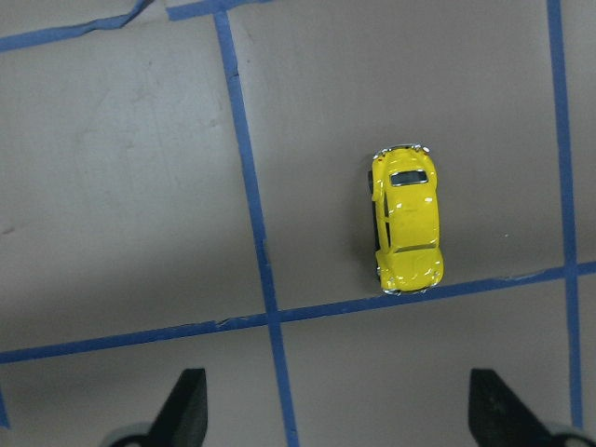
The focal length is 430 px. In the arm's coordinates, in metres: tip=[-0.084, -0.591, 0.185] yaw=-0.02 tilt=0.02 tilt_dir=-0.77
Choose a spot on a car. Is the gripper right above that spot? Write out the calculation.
Car: pixel (402, 176)
Where the gripper would land: (315, 268)
Gap right in the picture ≈ 0.062 m
Gap up in the picture ≈ 0.072 m
Picture right, in the arm's axes = (cos(yaw), sin(yaw)) = (cos(-0.02), sin(-0.02)) = (1.000, -0.020)
Picture up, in the arm's axes = (-sin(yaw), cos(yaw)) = (0.020, 1.000)
Move = gap right × picture right + gap up × picture up = 0.062 × (1.000, -0.020) + 0.072 × (0.020, 1.000) = (0.063, 0.071) m
Goal = tip + move = (-0.084, -0.591) + (0.063, 0.071) = (-0.021, -0.520) m
Length of the move = √(0.063² + 0.071²) = 0.095 m
Lined up (within 0.02 m)? 0.095 ≥ 0.02, so no
